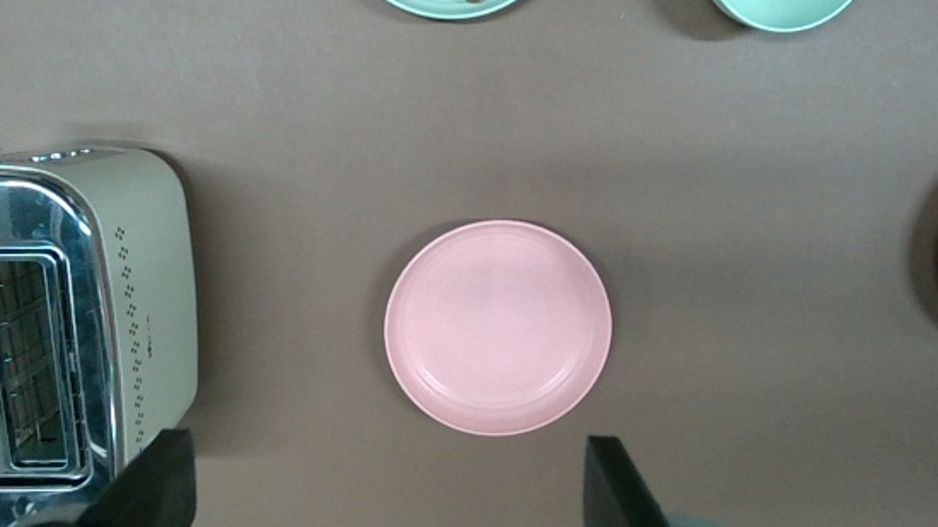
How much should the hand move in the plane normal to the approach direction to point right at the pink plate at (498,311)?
right 6.9 cm / down 5.8 cm

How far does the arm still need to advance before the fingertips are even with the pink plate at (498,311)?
43.1 cm

